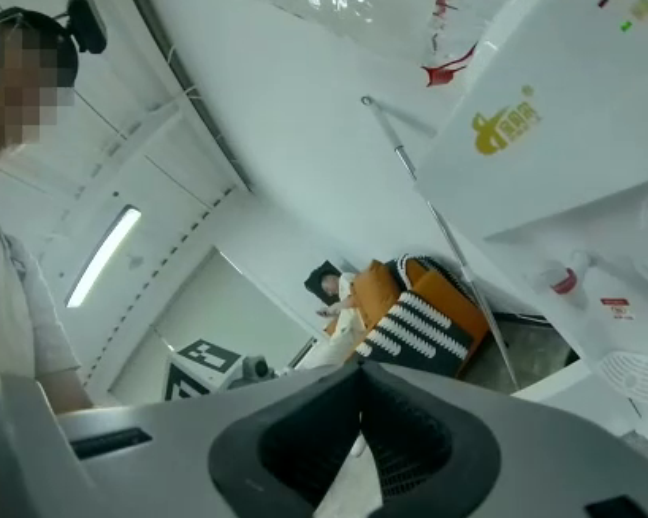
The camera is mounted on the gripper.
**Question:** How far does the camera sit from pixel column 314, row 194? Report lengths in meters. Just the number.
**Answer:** 1.655

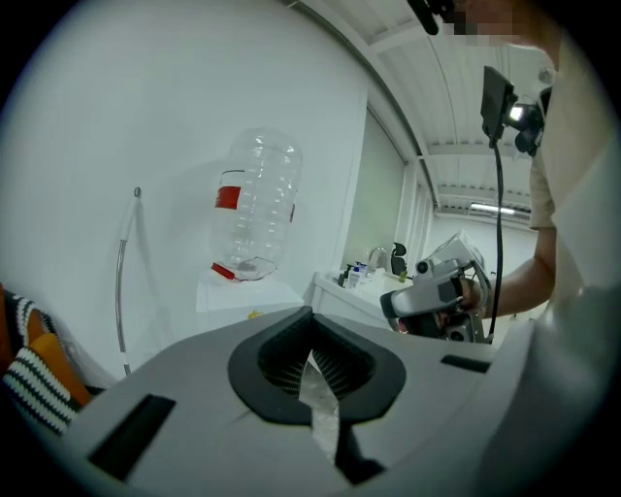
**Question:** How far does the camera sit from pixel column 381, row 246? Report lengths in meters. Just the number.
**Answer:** 1.805

